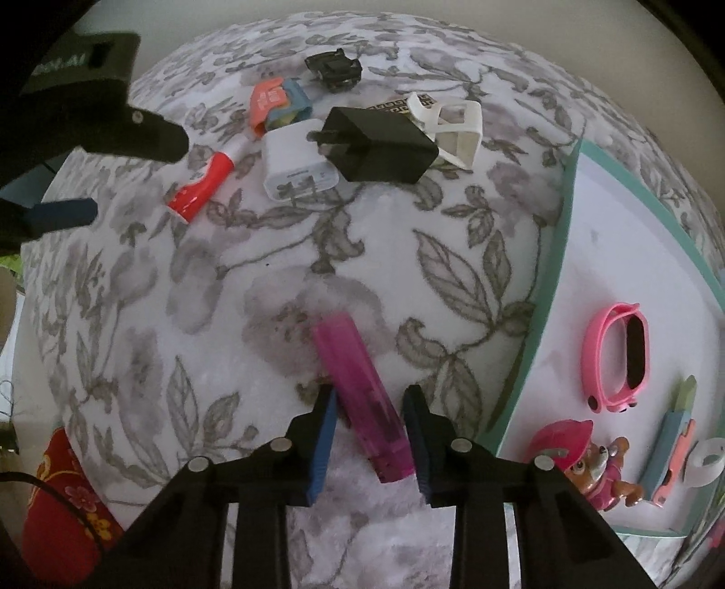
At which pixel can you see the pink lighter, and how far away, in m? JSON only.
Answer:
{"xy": [363, 399], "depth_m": 0.115}

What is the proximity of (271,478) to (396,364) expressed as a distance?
79mm

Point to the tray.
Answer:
(635, 254)

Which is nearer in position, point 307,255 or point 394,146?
point 394,146

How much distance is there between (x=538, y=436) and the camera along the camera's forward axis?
10.1 centimetres

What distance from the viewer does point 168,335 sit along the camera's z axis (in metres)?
0.138

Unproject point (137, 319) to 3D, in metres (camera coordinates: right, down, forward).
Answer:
(-0.156, 0.000, 0.142)

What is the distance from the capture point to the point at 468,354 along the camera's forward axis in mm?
128

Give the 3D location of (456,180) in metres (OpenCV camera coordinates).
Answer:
(0.054, -0.086, 0.150)

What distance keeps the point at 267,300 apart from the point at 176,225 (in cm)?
10.1

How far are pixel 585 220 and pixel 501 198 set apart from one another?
0.065 meters

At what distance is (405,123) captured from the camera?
0.127 m

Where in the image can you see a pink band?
(603, 358)

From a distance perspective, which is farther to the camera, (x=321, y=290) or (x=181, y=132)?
(x=321, y=290)

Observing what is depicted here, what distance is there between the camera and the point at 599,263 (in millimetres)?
131

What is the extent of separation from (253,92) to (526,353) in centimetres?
26.7

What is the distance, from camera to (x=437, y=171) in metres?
0.152

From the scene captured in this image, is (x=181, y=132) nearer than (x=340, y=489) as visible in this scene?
Yes

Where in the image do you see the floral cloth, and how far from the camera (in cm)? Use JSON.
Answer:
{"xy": [272, 317], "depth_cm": 13.7}

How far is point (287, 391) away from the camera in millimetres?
128

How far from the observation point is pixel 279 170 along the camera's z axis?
0.128 meters

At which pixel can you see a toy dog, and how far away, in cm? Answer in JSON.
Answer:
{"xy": [585, 458], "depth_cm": 8.0}
